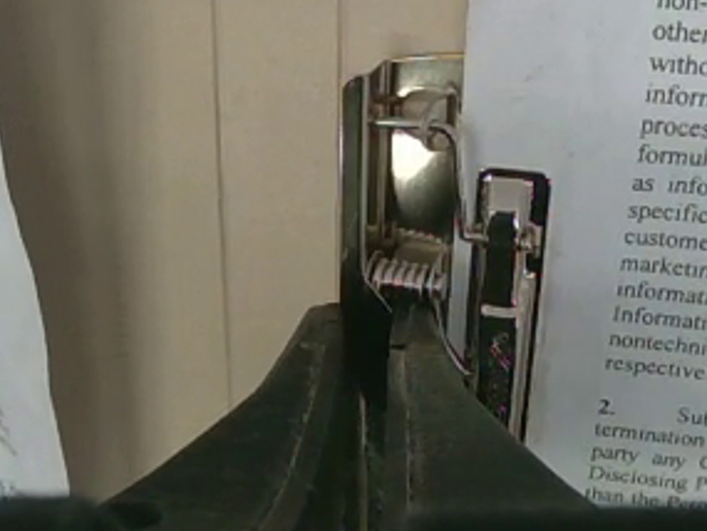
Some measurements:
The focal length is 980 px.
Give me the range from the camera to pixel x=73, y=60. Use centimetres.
approx. 20 cm
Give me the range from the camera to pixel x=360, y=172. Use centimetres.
approx. 15 cm
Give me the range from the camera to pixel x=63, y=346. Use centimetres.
approx. 22 cm
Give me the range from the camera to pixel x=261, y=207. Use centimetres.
approx. 19 cm
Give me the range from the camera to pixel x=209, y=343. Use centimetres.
approx. 21 cm
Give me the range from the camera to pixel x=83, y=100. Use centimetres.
approx. 20 cm
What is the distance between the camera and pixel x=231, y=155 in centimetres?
approx. 19 cm
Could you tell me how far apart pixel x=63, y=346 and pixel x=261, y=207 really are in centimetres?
approx. 6 cm
